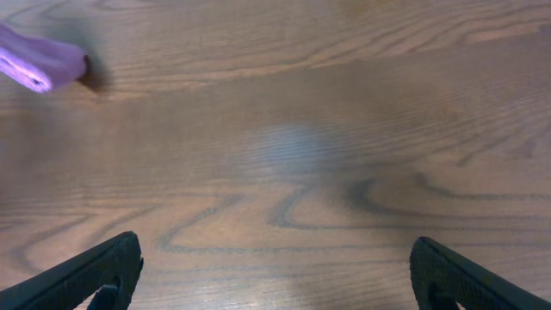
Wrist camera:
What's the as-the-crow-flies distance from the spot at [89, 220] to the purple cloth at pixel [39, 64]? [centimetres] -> Just about 22 centimetres.
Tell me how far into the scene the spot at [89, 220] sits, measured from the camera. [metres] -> Somewhere near 0.36 metres.
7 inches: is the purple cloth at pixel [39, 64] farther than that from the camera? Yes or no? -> yes
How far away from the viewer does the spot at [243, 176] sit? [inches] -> Close to 14 inches.
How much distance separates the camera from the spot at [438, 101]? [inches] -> 14 inches, roughly.
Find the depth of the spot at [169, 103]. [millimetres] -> Somewhere near 416 millimetres.
